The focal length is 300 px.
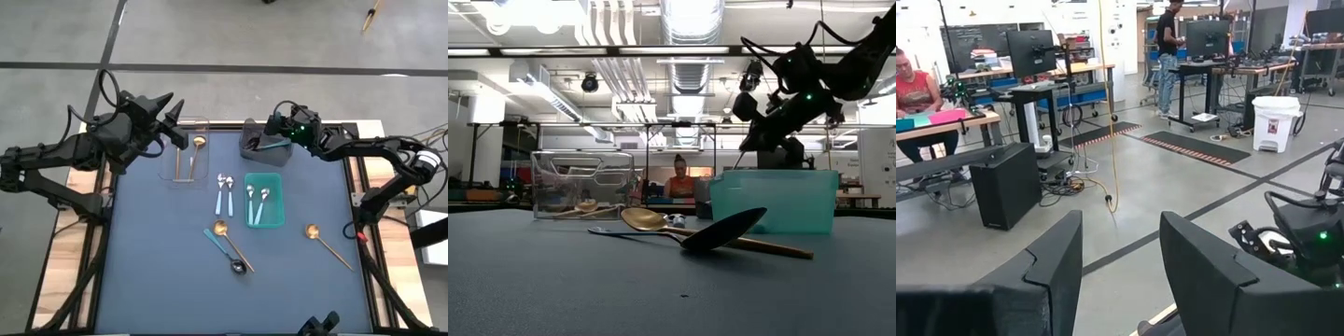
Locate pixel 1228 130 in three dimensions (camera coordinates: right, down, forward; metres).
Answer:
(1.508, -0.516, 4.362)

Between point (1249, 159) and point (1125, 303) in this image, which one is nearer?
point (1125, 303)

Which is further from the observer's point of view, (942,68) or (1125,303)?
(942,68)

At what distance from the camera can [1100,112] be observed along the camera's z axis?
568.9cm

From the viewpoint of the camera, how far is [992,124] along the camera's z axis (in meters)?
2.646

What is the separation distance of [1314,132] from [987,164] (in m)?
4.334

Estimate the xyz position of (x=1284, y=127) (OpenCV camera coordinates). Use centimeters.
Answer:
(184.6, -44.7, 355.4)

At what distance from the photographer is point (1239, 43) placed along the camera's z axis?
5.515m

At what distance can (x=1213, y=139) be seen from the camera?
423.0cm

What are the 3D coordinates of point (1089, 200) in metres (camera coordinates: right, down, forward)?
(-0.290, 0.302, 2.827)

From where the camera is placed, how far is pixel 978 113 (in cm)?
256.7

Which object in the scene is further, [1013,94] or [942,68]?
[942,68]

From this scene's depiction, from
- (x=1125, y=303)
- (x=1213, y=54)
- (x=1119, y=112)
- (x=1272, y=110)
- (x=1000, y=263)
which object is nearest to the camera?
(x=1125, y=303)

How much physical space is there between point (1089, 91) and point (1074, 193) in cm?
241.8

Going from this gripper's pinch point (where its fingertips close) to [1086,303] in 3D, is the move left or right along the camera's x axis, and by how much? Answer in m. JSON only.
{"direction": "left", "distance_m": 0.196}

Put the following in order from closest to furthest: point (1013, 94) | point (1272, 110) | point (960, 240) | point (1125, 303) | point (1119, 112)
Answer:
point (1125, 303) → point (960, 240) → point (1013, 94) → point (1272, 110) → point (1119, 112)

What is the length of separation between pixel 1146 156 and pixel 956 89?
7.335 feet

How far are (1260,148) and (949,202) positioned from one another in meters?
3.505

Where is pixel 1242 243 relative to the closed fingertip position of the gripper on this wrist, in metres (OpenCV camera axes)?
(0.179, 0.091, 0.350)

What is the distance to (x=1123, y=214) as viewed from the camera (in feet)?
8.532

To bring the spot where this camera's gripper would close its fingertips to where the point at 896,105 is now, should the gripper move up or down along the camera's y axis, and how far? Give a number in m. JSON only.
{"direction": "up", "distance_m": 0.559}

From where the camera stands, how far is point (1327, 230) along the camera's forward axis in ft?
1.261

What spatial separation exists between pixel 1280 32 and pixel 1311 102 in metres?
1.423

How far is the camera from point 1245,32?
5.638 meters

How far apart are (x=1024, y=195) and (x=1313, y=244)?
2.438 metres

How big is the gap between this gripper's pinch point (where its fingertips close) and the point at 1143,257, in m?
2.038

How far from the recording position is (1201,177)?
320.6cm
